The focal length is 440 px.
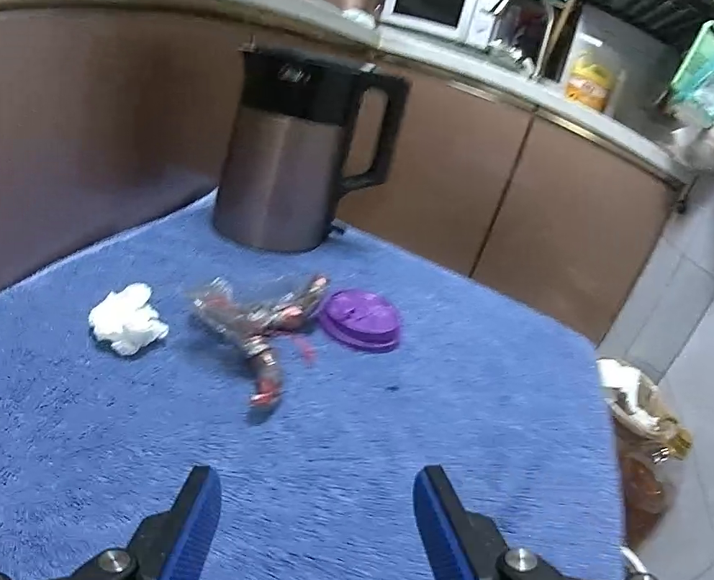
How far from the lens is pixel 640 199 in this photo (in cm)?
98.2

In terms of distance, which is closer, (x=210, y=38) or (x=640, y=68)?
(x=210, y=38)

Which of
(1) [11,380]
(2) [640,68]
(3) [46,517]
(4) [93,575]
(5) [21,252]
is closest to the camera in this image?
(4) [93,575]

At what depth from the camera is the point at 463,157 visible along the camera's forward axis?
3.676ft

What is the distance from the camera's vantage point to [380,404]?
1.114 ft

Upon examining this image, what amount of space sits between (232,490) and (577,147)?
3.666ft

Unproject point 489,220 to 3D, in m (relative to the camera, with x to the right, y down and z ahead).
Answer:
(0.361, -0.196, 1.161)

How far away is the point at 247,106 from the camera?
456mm

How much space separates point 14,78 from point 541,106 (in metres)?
1.088

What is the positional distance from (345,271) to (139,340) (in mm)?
270

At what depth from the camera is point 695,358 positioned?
836 mm

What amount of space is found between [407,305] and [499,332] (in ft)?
0.382

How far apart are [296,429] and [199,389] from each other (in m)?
0.077

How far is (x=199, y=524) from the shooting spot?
3.42 inches

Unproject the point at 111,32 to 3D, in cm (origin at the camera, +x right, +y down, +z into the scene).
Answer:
(-23.4, -27.4, 34.1)

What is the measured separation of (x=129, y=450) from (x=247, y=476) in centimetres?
7.8

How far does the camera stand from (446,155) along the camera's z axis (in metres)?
1.131

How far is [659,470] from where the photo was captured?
740 mm

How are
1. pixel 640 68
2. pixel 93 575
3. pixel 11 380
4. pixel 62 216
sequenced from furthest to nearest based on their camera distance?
pixel 640 68 > pixel 62 216 > pixel 11 380 > pixel 93 575

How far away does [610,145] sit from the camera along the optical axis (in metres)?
0.964

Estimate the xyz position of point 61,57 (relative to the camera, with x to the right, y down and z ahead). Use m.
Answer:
(-0.259, -0.229, 0.299)

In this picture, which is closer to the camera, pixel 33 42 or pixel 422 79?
pixel 33 42

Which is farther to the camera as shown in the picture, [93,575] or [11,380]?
[11,380]
